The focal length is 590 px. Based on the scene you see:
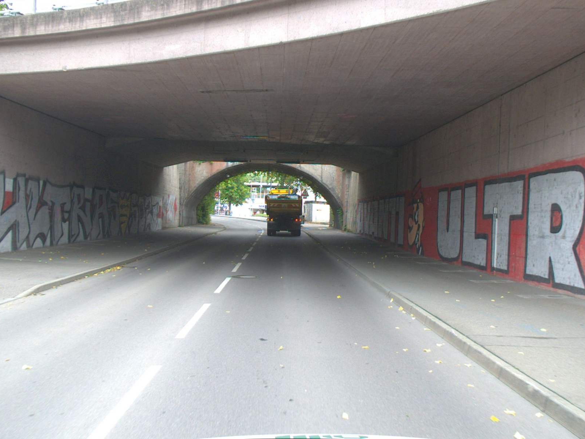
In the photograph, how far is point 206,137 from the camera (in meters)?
26.4

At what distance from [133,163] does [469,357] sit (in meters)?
28.7

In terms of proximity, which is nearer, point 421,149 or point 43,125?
point 43,125

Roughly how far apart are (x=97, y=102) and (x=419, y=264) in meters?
11.1

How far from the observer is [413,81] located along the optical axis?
551 inches

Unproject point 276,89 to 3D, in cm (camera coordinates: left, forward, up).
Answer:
(42, 1535, 322)

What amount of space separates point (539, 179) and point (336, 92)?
5439mm

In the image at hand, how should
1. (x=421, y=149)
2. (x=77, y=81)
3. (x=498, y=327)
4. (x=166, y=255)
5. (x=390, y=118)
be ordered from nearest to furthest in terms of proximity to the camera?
(x=498, y=327) < (x=77, y=81) < (x=390, y=118) < (x=166, y=255) < (x=421, y=149)

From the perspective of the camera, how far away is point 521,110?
14.3m

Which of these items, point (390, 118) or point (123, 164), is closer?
point (390, 118)

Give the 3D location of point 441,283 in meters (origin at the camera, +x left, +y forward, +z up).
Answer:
(-3.41, 13.50, -1.39)

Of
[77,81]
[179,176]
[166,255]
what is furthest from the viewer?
[179,176]

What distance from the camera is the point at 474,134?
17768 mm

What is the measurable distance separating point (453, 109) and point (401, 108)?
1.54 m

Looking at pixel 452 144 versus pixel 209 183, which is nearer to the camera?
pixel 452 144

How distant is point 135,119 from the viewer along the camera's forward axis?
70.6 ft

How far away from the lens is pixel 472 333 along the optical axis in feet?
24.6

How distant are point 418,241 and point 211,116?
9.85 m

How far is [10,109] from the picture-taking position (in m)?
17.8

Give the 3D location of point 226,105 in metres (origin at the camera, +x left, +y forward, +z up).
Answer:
(1.98, 17.75, 3.27)

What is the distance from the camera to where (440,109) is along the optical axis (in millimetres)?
17782

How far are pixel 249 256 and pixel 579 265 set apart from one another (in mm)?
13384

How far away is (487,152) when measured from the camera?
16534mm
